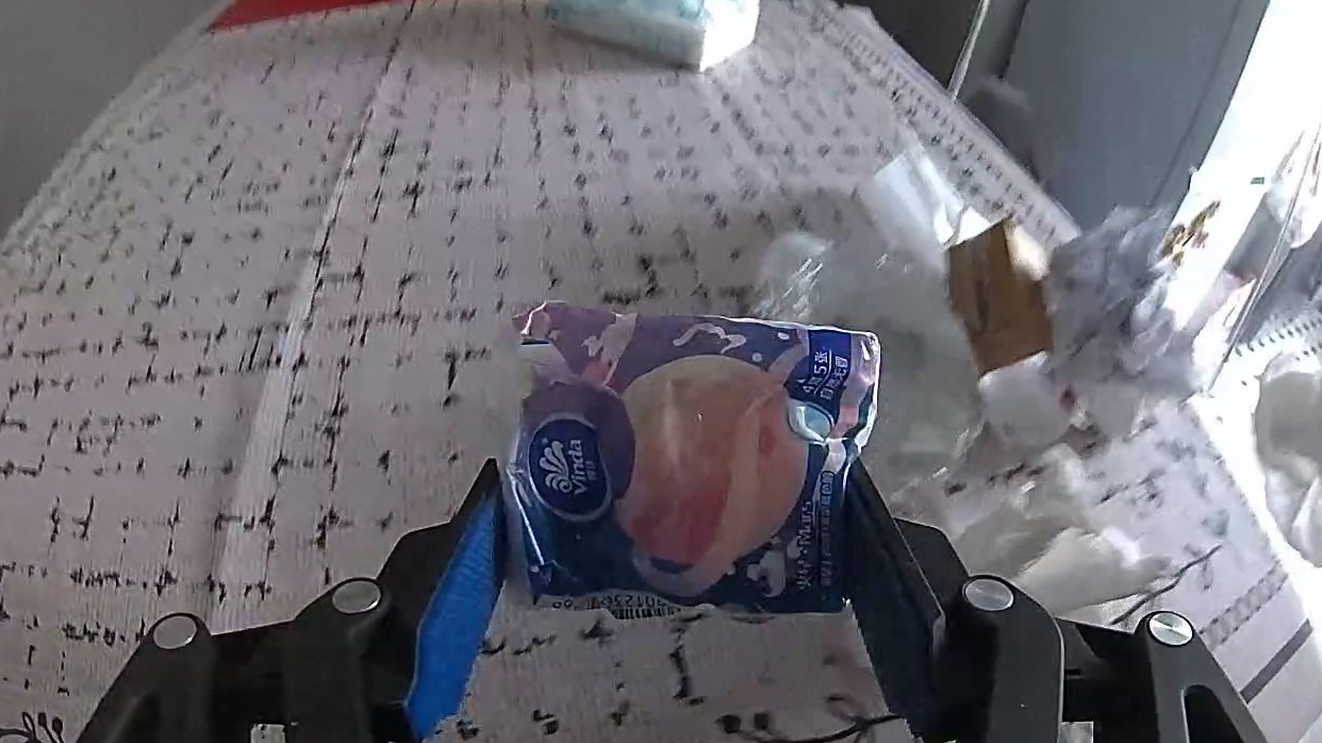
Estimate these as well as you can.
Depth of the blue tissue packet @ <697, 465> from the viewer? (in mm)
The depth is 104mm.

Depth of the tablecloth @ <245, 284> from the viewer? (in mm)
The depth is 245mm.

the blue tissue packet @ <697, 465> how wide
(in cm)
Approximately 5.7cm.

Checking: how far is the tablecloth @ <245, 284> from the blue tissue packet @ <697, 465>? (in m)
~0.239m

